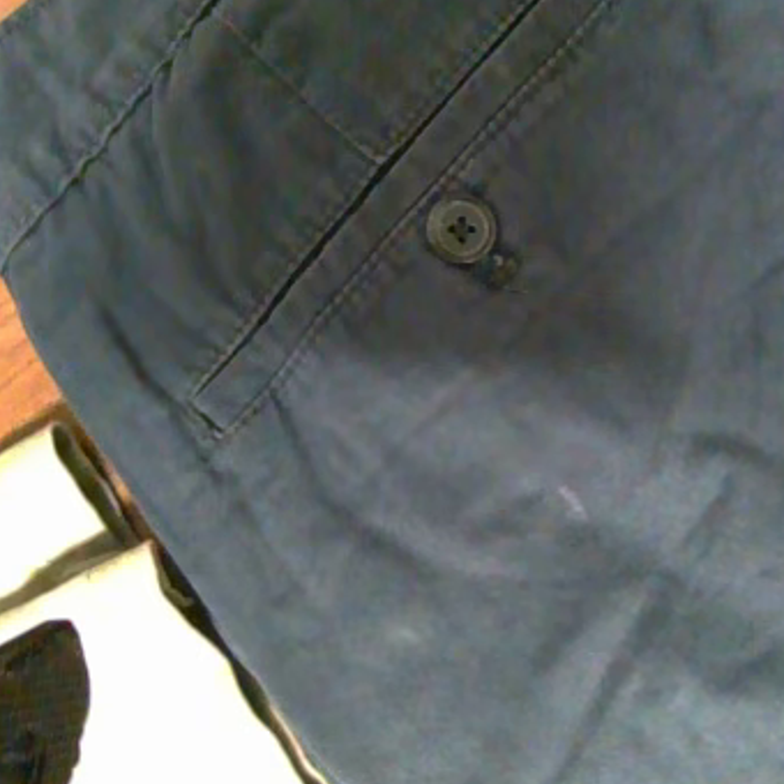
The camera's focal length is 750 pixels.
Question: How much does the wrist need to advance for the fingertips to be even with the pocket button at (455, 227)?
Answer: 9.5cm

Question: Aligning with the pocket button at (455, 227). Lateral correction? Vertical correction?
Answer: Right 0.1cm / up 3.8cm

